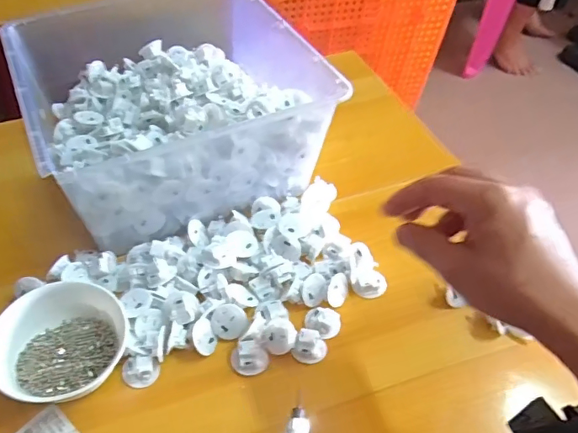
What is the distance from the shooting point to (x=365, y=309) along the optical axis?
1.632 ft

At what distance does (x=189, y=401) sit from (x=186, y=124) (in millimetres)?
272

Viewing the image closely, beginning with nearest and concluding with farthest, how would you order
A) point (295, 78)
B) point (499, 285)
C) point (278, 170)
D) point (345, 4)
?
point (499, 285) → point (278, 170) → point (295, 78) → point (345, 4)

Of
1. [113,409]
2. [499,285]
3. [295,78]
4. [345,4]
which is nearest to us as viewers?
[499,285]

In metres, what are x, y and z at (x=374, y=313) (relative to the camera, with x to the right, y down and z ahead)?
(0.081, 0.096, 0.493)

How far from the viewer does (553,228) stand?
0.326m

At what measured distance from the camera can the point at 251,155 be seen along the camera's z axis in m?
0.504

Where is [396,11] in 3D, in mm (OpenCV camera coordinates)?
(185, -363, 949)

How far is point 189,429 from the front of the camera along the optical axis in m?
0.438

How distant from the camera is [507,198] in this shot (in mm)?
322

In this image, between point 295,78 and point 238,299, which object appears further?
point 295,78

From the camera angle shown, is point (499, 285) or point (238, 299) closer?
point (499, 285)

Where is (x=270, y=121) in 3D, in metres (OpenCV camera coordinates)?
(-0.021, -0.091, 0.494)

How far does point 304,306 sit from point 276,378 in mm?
78

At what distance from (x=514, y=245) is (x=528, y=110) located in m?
1.459

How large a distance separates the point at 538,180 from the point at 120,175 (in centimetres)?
147.0

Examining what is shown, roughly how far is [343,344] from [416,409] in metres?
0.083

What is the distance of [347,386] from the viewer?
451 millimetres

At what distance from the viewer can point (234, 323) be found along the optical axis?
460 millimetres

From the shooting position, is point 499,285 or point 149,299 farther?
point 149,299

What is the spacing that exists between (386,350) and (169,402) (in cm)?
20.8

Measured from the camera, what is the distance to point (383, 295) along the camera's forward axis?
506 millimetres

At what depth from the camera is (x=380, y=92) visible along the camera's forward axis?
770 mm
